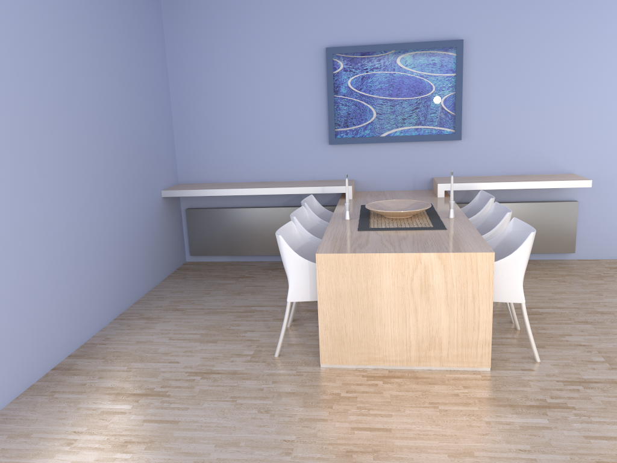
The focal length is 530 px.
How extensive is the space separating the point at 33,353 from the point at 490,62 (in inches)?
172

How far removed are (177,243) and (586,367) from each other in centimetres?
387

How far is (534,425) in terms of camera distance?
2585 mm

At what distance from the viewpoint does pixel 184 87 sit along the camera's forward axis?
5.33m

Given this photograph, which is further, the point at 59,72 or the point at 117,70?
the point at 117,70

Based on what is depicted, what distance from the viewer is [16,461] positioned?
2.48 m

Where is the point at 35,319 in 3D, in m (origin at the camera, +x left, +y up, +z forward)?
(1.66, -0.53, 3.24)

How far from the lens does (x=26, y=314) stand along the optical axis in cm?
316

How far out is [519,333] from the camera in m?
3.61

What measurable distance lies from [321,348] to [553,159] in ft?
10.4

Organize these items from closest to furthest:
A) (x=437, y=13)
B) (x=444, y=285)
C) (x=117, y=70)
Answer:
(x=444, y=285) → (x=117, y=70) → (x=437, y=13)

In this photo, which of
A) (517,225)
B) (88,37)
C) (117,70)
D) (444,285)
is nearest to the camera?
(444,285)

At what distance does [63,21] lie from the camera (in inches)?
140

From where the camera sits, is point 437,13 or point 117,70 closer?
point 117,70

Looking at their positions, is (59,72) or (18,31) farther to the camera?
(59,72)

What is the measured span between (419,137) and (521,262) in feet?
7.34

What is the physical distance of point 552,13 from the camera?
476cm

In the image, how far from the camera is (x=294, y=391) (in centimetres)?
299

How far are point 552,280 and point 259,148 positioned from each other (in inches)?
118

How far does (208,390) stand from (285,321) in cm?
64

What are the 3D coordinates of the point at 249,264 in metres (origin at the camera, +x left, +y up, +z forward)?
(0.61, -0.34, 5.54)

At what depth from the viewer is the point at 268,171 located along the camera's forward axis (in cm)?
541

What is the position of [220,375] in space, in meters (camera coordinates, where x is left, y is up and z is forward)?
(0.53, -0.87, 3.22)
